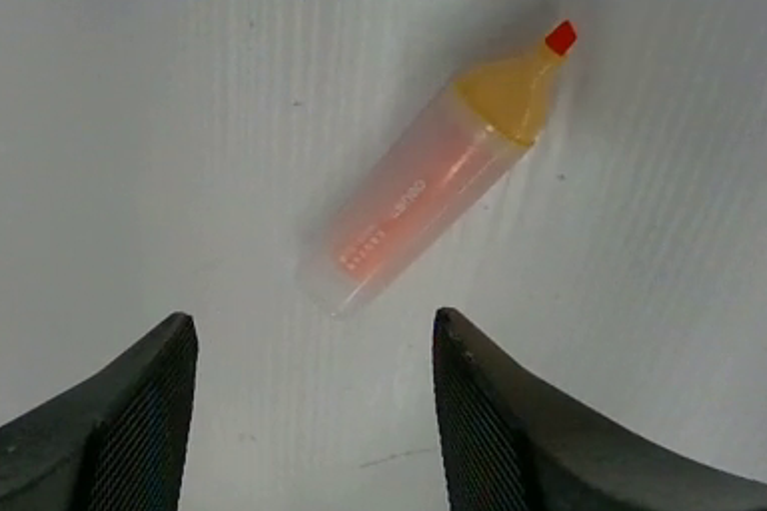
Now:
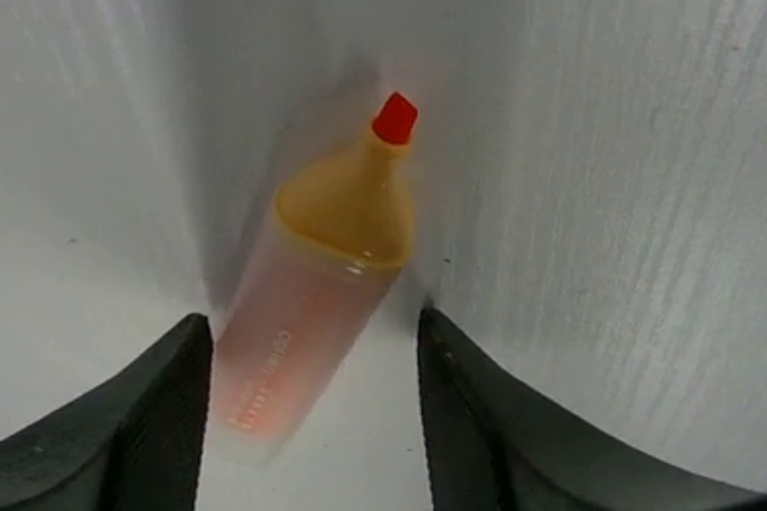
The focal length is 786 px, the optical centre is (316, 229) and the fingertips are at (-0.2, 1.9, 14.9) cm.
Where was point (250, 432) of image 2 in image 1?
[351, 274]
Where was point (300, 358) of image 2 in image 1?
[423, 209]
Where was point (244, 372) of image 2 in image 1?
[372, 213]
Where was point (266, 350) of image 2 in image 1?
[398, 195]
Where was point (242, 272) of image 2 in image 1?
[409, 124]
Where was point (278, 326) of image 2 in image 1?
[417, 175]
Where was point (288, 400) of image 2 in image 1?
[396, 249]
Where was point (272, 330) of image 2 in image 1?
[411, 178]
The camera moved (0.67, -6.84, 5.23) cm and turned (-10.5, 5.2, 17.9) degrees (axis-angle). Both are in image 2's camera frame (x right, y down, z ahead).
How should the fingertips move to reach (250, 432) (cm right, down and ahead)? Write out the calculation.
In image 1: (351, 274)
Lens distortion: small
Corrected for the turn = (351, 274) rotated by (10.5, -5.2, -17.9) degrees = (270, 130)
Parallax in y = 130 - 432 = -302 px
Pixels from centre = 130 - 229 = -99 px
Depth = (focal length * move down - pixels from centre * move ahead) / parallax = (786 * (-6.84) - (-99) * 5.23) / (-302) = (-5376.24 - (-517.77)) / (-302) = -4858.47 / (-302) = 16.1 cm
Right of the camera = (x - centre x) * depth / focal length = (250 - 316) * 16.1 / 786 = -1.4 cm
Down from the camera = (y - centre y) * depth / focal length = (432 - 229) * 16.1 / 786 = 4.2 cm
From the fingertips = (right, down, depth) - fingertips = (-1.4, 4.2, 16.1) - (-0.2, 1.9, 14.9) = (-1.2, 2.3, 1.2) cm
Is that point where the fingertips would close? no
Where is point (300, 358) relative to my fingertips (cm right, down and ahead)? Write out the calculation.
In image 1: (423, 209)
Lens distortion: small
Corrected for the turn = (423, 209) rotated by (10.5, -5.2, -17.9) degrees = (320, 44)
Parallax in y = 44 - 358 = -314 px
Pixels from centre = 44 - 229 = -185 px
Depth = (focal length * move down - pixels from centre * move ahead) / parallax = (786 * (-6.84) - (-185) * 5.23) / (-314) = (-5376.24 - (-967.55)) / (-314) = -4408.69 / (-314) = 14.0 cm
Right of the camera = (x - centre x) * depth / focal length = (300 - 316) * 14.0 / 786 = -0.3 cm
Down from the camera = (y - centre y) * depth / focal length = (358 - 229) * 14.0 / 786 = 2.3 cm
From the fingertips = (right, down, depth) - fingertips = (-0.3, 2.3, 14.0) - (-0.2, 1.9, 14.9) = (-0.1, 0.4, -0.9) cm
Is that point where the fingertips would close? yes
